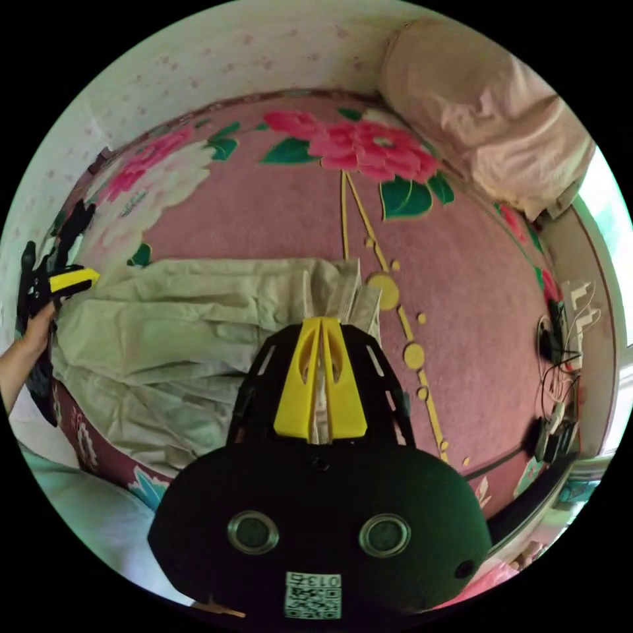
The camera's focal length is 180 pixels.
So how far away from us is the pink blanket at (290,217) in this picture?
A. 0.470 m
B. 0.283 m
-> B
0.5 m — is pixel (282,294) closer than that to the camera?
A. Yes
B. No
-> A
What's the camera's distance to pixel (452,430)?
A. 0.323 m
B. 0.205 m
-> B
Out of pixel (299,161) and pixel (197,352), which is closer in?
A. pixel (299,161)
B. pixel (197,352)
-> B
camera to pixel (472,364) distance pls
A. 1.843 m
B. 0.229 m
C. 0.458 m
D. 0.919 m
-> B
